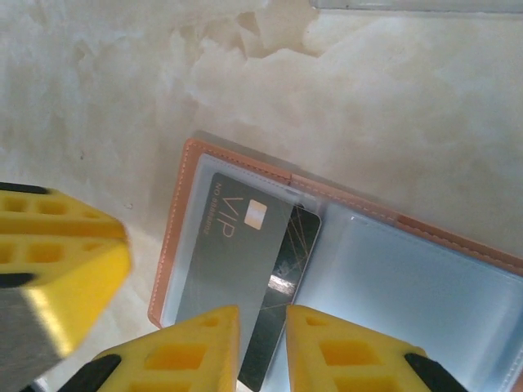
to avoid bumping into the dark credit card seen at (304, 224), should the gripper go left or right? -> Left
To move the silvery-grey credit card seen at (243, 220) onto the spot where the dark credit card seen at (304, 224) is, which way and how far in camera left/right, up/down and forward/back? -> Right: 1.0 inches, down: 0.0 inches and back: 0.6 inches
